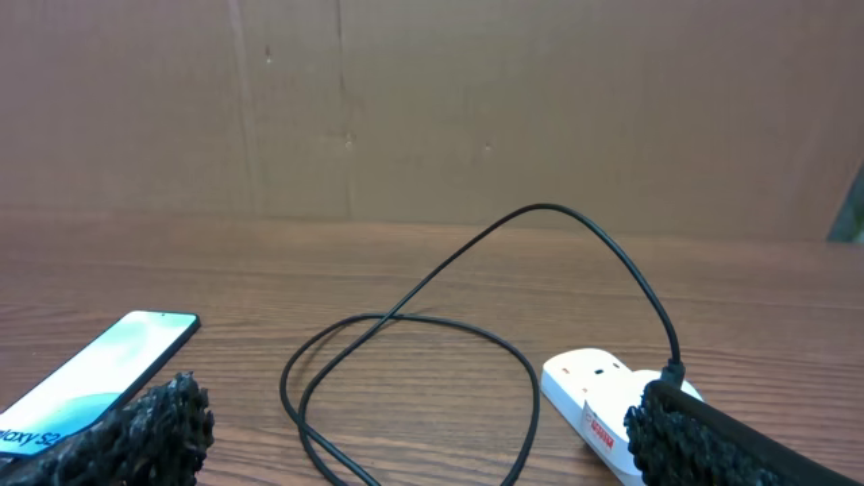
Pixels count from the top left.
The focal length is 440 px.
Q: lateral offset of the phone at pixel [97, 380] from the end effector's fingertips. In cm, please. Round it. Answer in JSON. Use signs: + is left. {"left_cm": 26}
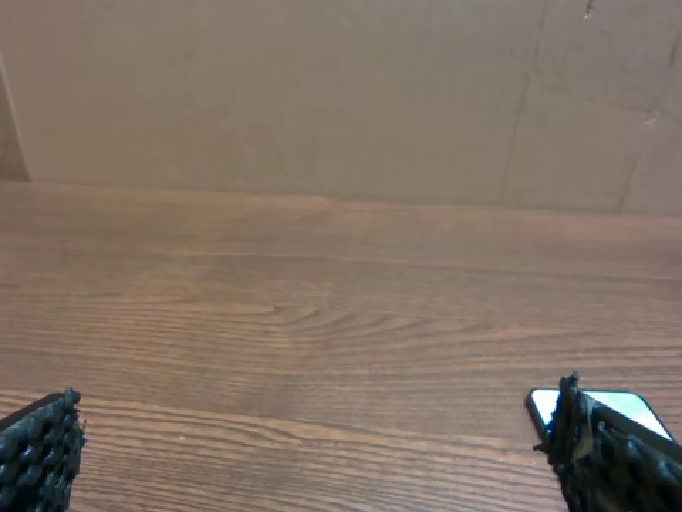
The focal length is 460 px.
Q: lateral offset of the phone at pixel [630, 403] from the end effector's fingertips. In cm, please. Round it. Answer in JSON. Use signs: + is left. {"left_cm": -22}
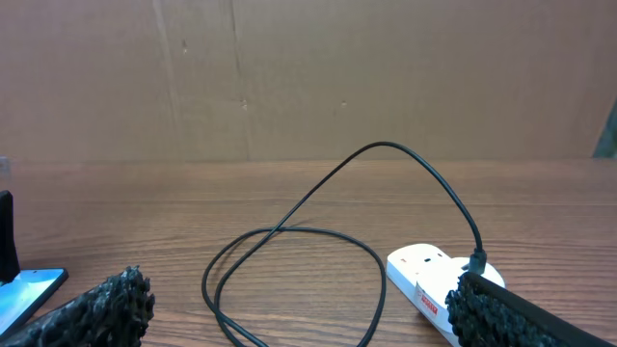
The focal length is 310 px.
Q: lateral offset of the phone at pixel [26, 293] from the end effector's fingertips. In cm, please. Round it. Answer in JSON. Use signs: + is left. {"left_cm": 30}
